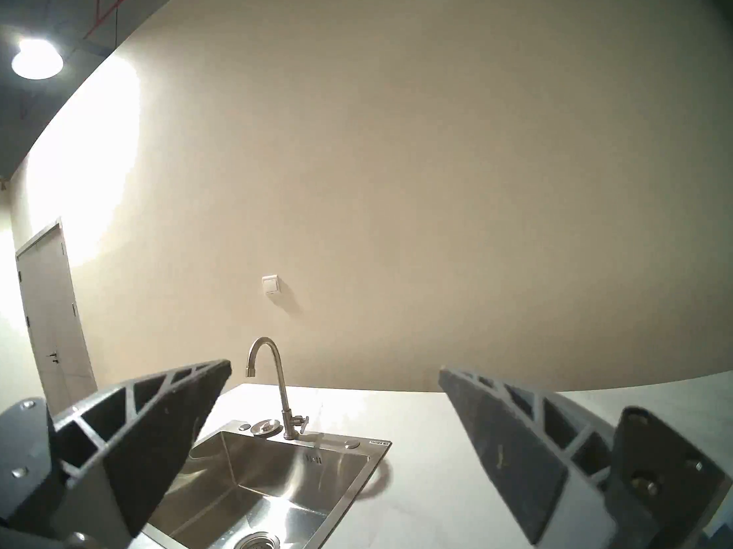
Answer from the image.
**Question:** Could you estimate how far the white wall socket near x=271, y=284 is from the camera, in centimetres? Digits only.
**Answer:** 139.5

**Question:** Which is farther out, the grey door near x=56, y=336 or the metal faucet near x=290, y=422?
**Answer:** grey door

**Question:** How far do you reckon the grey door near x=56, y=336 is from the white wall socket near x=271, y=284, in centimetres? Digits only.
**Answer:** 249.9

